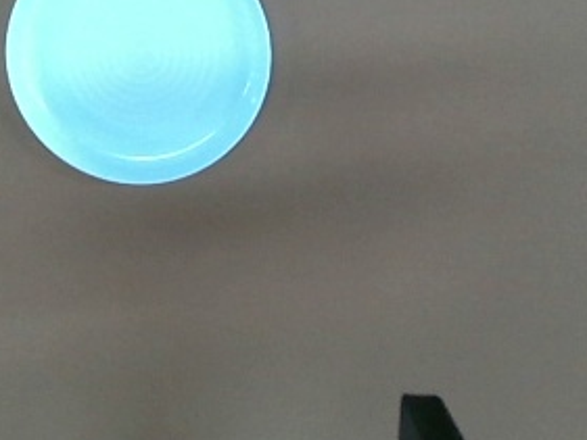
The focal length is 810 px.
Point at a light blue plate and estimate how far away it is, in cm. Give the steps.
Pixel: (138, 38)
Opposite edges: (7, 54), (270, 54)
Span in pixels = 270 - 7 = 263 px
Physical span ≈ 18.4 cm
Depth = focal length · physical span / span in pixels = 810 · 18.4 / 263 = 56.7 cm
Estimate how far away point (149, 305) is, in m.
0.629
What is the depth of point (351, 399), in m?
0.656
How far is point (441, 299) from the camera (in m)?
0.638
